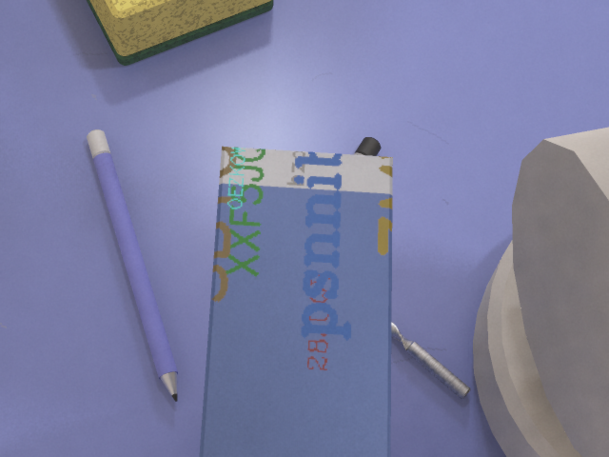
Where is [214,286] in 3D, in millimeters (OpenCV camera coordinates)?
(-19, 12, 274)

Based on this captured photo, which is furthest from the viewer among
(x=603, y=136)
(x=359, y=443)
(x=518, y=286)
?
(x=518, y=286)

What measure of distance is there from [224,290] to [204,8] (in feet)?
0.813

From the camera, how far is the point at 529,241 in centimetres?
40.7

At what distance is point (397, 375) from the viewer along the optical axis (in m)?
0.462

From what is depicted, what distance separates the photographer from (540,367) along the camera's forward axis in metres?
0.419

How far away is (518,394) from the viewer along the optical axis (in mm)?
426

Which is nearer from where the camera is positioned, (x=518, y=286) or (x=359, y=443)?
(x=359, y=443)

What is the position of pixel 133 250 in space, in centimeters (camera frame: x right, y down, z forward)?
(-6.3, 0.8, 46.8)

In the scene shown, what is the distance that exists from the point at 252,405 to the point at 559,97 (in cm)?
29.3

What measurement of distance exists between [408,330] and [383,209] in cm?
19.2

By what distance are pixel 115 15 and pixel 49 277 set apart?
0.101 m

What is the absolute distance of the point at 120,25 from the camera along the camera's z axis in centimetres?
48.3

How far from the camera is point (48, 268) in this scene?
47.1 cm

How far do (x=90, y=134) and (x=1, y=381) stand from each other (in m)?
0.101

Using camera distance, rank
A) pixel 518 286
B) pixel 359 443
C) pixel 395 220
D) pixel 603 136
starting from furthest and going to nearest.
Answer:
pixel 395 220 > pixel 518 286 > pixel 603 136 > pixel 359 443

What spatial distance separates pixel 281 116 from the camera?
50.5cm

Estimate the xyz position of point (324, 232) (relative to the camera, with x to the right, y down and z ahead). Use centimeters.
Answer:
(0.5, 0.1, 28.0)

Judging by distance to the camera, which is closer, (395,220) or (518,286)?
(518,286)

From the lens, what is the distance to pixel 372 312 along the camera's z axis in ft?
0.896

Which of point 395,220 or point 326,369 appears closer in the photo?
point 326,369

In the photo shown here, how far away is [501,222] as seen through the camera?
0.491 m

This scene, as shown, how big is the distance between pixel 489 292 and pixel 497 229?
0.159 feet
